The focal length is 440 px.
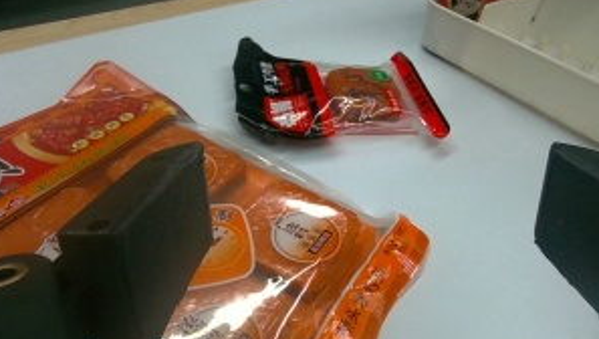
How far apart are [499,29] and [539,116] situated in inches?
4.30

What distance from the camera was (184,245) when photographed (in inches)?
3.52

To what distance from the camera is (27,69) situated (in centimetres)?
34.7

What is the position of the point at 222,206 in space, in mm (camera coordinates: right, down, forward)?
(-39, 20, 234)

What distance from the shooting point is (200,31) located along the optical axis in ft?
1.374

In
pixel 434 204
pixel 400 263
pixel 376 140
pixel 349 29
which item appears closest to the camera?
pixel 400 263

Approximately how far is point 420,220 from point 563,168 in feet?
0.609

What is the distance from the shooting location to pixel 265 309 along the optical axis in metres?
0.191

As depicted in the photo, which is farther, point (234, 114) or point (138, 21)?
point (138, 21)

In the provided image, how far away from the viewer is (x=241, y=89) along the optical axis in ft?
1.056

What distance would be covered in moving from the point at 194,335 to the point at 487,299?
0.151 meters

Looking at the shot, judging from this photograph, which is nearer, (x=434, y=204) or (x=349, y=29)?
(x=434, y=204)

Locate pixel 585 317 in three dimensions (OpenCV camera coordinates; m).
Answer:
(0.157, 0.081, 0.221)

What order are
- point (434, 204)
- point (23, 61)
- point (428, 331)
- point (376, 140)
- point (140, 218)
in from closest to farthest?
point (140, 218), point (428, 331), point (434, 204), point (376, 140), point (23, 61)

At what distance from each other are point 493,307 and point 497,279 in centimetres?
2.0

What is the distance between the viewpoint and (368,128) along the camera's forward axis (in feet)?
1.048

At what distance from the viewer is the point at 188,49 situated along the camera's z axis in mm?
392

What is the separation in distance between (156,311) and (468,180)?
0.262m

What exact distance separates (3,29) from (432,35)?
1722mm

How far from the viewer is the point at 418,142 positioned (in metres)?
0.324

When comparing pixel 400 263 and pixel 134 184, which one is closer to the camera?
pixel 134 184

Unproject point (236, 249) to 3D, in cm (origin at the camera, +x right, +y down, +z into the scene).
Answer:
(-2.9, 3.8, 21.2)

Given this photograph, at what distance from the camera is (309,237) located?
220 millimetres
